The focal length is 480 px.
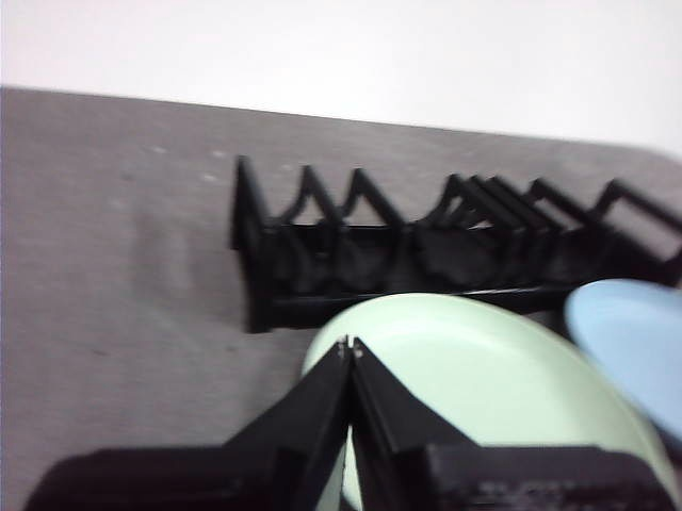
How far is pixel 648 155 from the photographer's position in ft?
3.36

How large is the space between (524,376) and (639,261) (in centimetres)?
23.4

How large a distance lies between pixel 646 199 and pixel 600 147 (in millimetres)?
589

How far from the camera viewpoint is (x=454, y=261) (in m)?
0.41

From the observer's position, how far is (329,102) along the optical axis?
0.81 metres

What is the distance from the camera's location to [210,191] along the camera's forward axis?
1.591 feet

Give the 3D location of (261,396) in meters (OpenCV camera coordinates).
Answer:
(-0.050, 0.080, 0.275)

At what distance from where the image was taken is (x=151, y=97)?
2.330 ft

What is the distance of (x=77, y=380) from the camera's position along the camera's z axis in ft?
0.85

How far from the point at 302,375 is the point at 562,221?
0.790ft

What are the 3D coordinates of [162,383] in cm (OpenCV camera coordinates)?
(-10.4, 7.1, 26.9)

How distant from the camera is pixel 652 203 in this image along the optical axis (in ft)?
1.58

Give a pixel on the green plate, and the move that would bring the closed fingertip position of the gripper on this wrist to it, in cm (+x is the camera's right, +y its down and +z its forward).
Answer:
(480, 373), offset (8.9, 5.3, 19.9)

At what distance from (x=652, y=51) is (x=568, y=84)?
0.612ft

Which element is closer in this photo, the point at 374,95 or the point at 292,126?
the point at 292,126

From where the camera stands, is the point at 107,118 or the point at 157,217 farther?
the point at 107,118

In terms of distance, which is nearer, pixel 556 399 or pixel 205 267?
pixel 556 399

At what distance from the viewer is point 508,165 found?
0.77 meters

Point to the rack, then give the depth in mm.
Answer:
(426, 256), 432 mm
